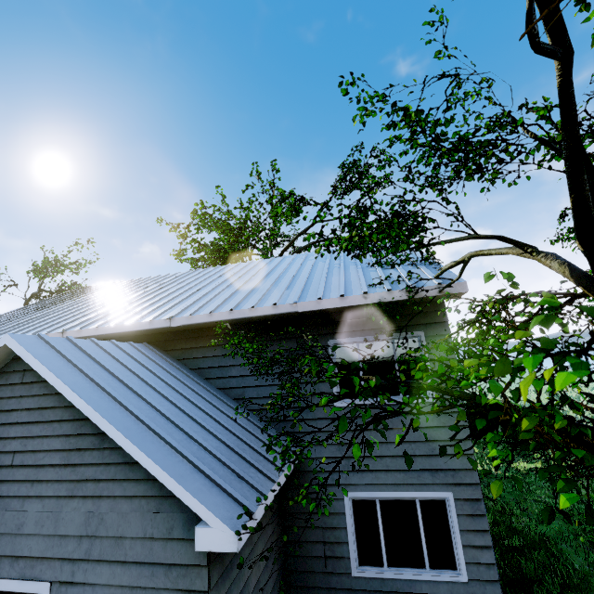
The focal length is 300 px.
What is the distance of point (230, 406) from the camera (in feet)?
20.4

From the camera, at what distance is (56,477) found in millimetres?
4000

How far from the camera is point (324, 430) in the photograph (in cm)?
620

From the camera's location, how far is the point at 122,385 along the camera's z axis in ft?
15.4

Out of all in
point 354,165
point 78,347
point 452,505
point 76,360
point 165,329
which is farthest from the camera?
point 354,165

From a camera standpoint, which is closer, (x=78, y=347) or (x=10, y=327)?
(x=78, y=347)

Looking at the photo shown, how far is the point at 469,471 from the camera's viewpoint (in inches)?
218

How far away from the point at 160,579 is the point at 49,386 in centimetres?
296

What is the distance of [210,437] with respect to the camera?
183 inches

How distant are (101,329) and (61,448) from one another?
369 centimetres

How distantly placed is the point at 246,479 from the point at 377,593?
12.8ft

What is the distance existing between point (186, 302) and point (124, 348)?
7.41 feet

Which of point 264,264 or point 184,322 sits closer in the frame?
point 184,322

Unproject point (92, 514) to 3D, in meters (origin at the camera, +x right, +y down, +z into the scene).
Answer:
(-2.60, 2.77, 3.78)

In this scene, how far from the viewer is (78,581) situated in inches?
143

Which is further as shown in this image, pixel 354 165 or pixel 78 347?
pixel 354 165

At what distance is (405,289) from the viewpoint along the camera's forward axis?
5.86 m

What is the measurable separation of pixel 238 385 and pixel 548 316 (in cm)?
662

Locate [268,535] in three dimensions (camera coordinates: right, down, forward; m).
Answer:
(-0.49, 4.14, 5.16)

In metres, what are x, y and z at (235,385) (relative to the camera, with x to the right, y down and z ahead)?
(-1.41, 2.03, 6.80)

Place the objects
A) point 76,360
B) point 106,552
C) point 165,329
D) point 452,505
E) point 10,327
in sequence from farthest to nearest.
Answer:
point 10,327, point 165,329, point 452,505, point 76,360, point 106,552

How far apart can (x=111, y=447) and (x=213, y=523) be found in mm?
1792

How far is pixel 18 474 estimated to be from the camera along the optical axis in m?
4.14
